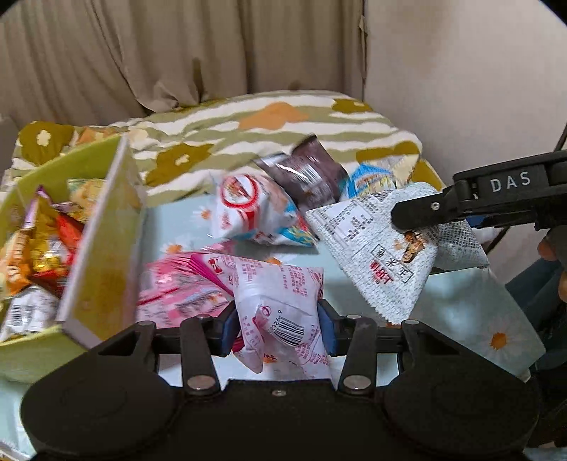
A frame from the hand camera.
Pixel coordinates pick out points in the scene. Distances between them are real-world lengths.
Going straight from point (331, 73) to point (193, 113) covers seventy-nine centimetres.
Looking at point (193, 113) and point (134, 331), the camera sits closer to point (134, 331).
The actual distance between point (197, 301) and point (208, 307) is close to one centimetre.
Point (208, 307) lies at roughly twenty-one centimetres from the camera.
Between point (435, 223) and point (203, 289), the one that lies farther from the camera is point (203, 289).
The camera's distance to point (197, 301) comes out to twenty-one centimetres.
The segment joining point (134, 331) and point (435, 223) has a length of sixteen centimetres.
Along the camera's viewing axis, point (331, 73) is one hundred twenty-two centimetres out.
